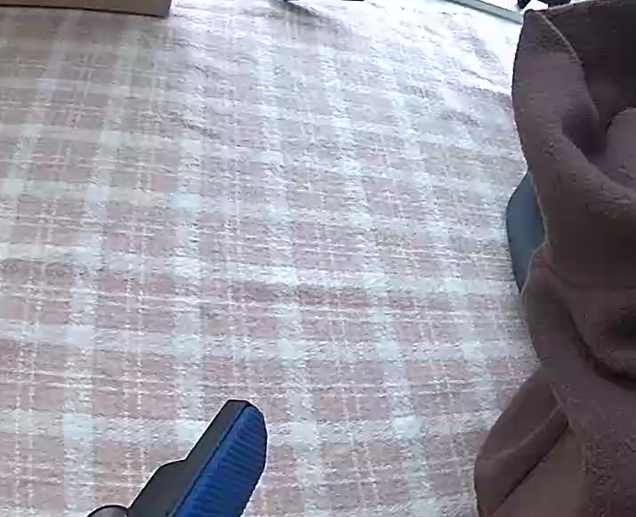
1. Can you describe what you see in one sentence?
I see a pink and white plaid cloth spread out flat, with a bunched-up brownish-mauve fabric on the right and part of my blue and black gripper at the bottom.
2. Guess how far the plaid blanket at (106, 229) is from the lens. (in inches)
Somewhere near 10.1 inches.
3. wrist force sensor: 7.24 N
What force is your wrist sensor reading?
My wrist force sensor reads 7.24 N.
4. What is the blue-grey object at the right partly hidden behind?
The bunched-up brownish fabric.
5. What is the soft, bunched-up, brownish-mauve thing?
It looks like a crumpled piece of fleecy fabric, such as a blanket or towel.
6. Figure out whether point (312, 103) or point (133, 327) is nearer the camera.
I'd say point (133, 327).
